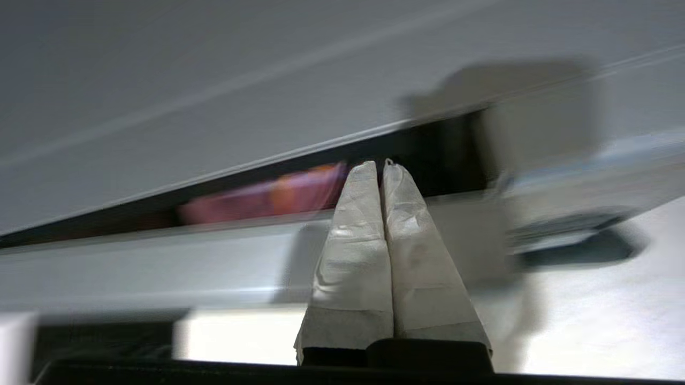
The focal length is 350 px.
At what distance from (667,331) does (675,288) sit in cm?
3.8

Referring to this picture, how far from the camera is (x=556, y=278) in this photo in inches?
12.97

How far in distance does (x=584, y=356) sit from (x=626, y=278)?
81 millimetres

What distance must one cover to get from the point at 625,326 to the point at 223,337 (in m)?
0.425

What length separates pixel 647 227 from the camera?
0.314 m

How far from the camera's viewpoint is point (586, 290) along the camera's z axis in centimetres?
31.9

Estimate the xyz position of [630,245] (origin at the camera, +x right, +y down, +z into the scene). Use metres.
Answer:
(0.268, 0.048, 0.315)

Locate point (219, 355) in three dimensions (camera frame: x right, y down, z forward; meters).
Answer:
(-0.153, 0.200, 0.420)

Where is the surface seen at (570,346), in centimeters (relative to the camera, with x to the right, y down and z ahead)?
(21.0, 14.2, 31.2)

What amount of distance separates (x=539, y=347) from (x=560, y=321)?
0.031m

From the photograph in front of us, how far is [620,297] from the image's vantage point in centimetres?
30.9

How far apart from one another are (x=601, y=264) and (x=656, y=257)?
0.044 metres

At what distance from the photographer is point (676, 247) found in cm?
30.3

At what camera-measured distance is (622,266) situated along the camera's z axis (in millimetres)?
314

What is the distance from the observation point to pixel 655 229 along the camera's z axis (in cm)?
31.2

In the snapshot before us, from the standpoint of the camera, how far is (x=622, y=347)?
300 mm

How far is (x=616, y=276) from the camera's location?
313mm

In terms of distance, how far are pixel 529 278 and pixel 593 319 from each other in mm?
62
